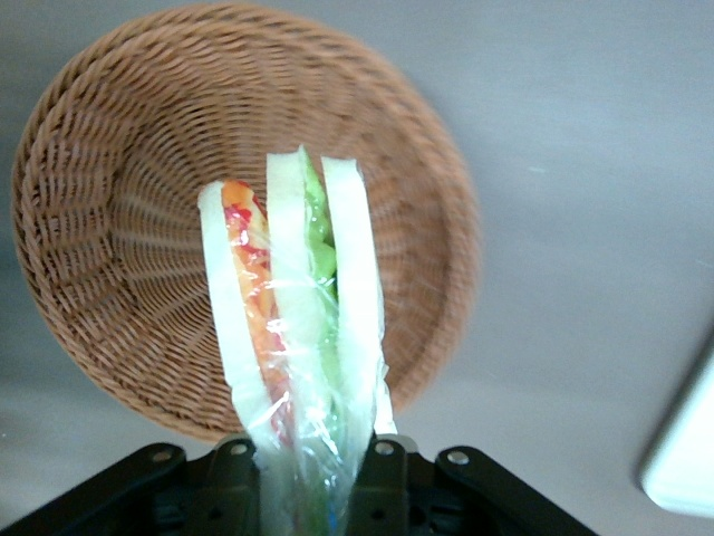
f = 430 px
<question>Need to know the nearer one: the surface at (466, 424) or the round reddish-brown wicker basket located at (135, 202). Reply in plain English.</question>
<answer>The round reddish-brown wicker basket located at (135, 202) is closer to the camera.</answer>
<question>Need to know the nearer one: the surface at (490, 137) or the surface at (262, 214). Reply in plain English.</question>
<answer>The surface at (262, 214) is closer to the camera.</answer>
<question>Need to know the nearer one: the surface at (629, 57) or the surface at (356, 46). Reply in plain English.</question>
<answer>The surface at (356, 46) is closer to the camera.</answer>
